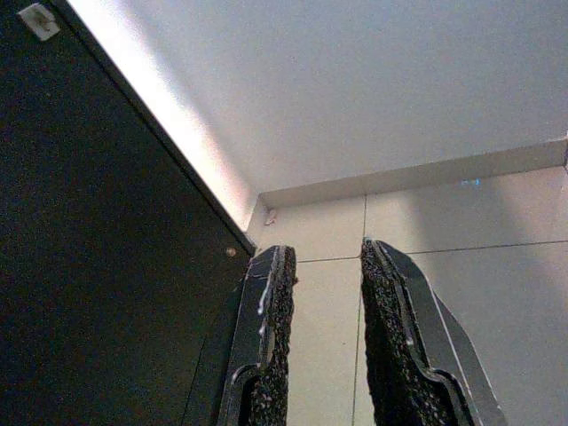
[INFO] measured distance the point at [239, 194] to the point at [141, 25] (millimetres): 521
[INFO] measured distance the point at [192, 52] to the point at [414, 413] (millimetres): 1008
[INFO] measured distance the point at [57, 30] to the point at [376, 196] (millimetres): 911
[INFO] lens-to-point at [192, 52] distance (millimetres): 928
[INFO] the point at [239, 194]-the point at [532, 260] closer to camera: point at [532, 260]
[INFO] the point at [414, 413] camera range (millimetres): 62
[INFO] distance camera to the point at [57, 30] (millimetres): 668
